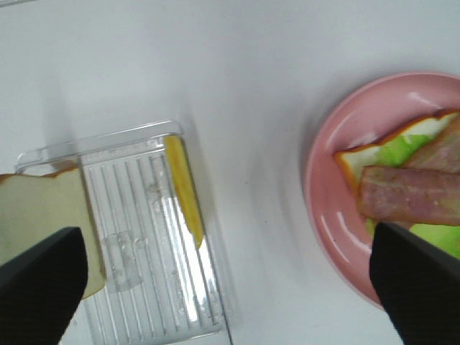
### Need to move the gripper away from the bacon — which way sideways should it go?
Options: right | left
left

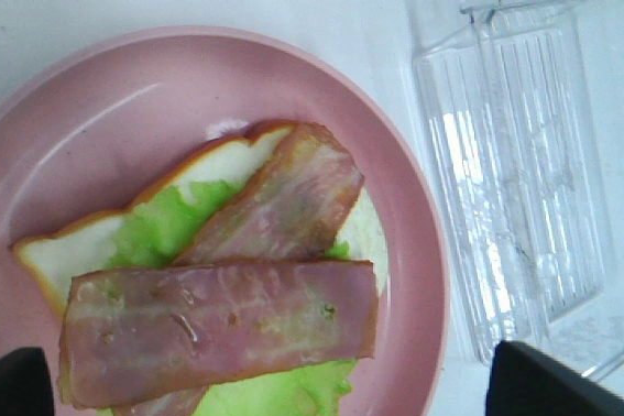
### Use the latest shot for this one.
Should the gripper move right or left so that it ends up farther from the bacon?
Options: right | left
right

